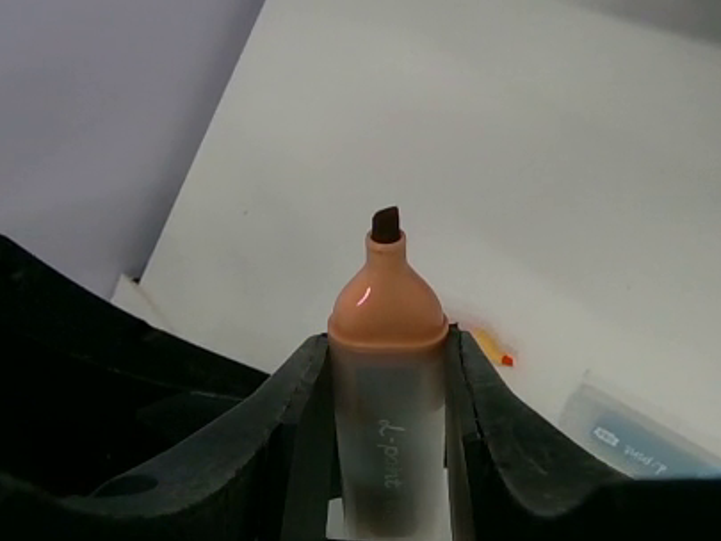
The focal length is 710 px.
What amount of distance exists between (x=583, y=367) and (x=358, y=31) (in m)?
0.309

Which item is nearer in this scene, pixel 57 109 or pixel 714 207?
pixel 714 207

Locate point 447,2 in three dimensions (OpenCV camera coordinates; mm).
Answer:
(59, -182, 470)

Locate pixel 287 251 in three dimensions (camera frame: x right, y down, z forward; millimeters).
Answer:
(-55, -14, 543)

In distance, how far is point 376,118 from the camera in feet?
1.642

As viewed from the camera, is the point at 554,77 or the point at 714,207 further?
the point at 554,77

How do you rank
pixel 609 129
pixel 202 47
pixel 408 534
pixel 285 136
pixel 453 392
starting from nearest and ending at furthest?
pixel 453 392, pixel 408 534, pixel 609 129, pixel 285 136, pixel 202 47

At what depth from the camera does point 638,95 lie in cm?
36.3

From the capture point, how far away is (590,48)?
1.272 feet

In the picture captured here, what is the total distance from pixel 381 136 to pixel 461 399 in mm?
404

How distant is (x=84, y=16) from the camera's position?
574 mm

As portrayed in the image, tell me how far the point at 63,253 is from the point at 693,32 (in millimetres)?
558

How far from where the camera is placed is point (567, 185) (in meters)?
0.385

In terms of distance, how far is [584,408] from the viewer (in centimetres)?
35.6

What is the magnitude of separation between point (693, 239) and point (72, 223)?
535 mm

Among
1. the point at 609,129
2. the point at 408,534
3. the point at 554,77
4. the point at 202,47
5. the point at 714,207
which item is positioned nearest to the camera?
the point at 408,534

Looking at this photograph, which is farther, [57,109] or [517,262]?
[57,109]

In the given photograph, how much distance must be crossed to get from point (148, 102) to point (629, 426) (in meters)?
0.496

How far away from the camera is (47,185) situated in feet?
2.057

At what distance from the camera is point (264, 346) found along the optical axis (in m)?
0.544

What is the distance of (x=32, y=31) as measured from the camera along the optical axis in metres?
0.558

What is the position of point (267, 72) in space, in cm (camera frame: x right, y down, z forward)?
(-7.8, -16.8, 60.0)

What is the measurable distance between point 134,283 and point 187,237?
9.6 cm
